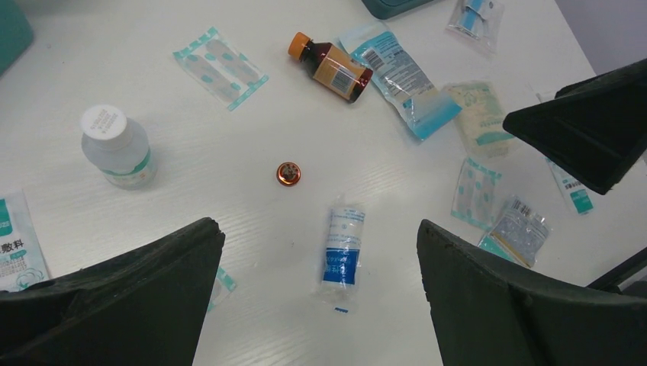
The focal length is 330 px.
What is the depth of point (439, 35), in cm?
50.2
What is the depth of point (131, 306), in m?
0.083
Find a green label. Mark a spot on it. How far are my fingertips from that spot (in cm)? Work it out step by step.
Where the fingertips would meet: pixel (317, 223), depth ≈ 14.9 cm
Green label: pixel (5, 221), depth ≈ 27.4 cm
Ahead = object depth − fingertip depth = 27.4 − 14.9 = 12.5 cm
Right of the fingertips ≈ -26.5 cm
Down from the fingertips ≈ 1.3 cm
Total distance = √(ahead² + right² + down²) = √(12.5² + (-26.5)² + 1.3²) = 29.3 cm
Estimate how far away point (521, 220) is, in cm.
43.5
